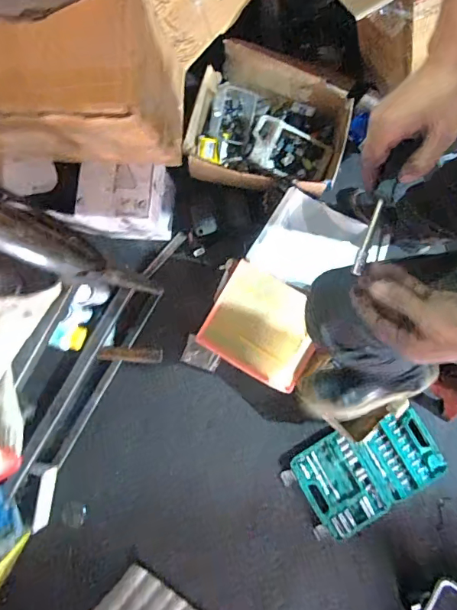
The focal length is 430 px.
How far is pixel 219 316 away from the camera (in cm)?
113.5

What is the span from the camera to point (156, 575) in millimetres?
1414

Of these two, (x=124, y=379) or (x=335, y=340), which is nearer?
(x=335, y=340)

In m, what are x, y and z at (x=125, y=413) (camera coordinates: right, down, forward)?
(-0.309, 0.309, 1.384)

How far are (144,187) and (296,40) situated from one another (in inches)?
30.01

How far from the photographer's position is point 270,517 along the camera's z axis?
55.25 inches

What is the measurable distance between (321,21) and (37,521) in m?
1.641

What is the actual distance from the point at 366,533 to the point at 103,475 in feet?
2.592

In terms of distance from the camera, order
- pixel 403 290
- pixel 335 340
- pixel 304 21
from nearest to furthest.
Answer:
pixel 403 290 → pixel 335 340 → pixel 304 21

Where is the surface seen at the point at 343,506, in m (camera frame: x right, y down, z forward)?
(0.327, 0.548, 1.339)

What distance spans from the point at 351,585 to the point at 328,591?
0.067 meters

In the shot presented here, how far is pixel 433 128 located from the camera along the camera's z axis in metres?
0.379

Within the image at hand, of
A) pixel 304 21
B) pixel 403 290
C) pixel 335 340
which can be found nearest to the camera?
pixel 403 290

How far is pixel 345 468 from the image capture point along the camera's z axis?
1.350m

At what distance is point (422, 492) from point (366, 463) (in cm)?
18.3

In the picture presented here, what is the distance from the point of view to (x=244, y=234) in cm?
132.9

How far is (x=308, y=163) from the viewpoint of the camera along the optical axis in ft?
4.192

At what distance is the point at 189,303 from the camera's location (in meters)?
1.393

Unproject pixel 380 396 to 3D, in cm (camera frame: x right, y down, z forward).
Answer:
(31.5, 17.6, 94.0)

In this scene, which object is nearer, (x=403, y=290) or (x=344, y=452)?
(x=403, y=290)

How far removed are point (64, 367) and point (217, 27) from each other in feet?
2.782

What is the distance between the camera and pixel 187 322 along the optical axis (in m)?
1.402

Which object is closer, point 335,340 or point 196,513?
point 335,340
